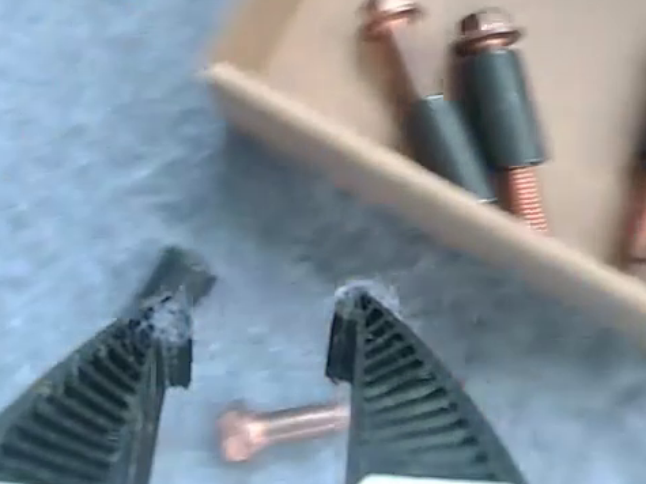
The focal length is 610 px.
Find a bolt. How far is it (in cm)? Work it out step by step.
Position in the image: (248, 431)
Edge pixels: (219, 432), (328, 432)
Apparent span = 328 - 219 = 109 px
Actual span: about 3.2 cm
Distance = focal length * actual span / apparent span = 610 * 3.2 / 109 = 17.9 cm
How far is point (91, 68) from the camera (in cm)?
21.2
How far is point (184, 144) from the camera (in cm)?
20.5
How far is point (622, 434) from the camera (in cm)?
17.9
